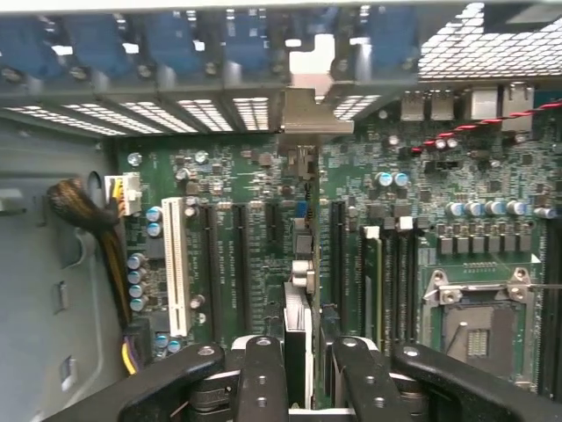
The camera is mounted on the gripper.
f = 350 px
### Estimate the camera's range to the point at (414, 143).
Seen from the camera, the point at (414, 143) lies at a depth of 21.9 cm.

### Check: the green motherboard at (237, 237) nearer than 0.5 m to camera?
Yes.

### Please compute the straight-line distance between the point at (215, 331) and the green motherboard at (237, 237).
Between the point at (215, 331) and the green motherboard at (237, 237), the distance is 6.4 cm.

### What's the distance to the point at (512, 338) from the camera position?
The range from the camera to the point at (512, 338) is 23.3 cm.

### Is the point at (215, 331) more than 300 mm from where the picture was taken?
No.

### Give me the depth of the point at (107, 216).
Along the camera's viewing axis, the point at (107, 216) is 16.4 cm out.

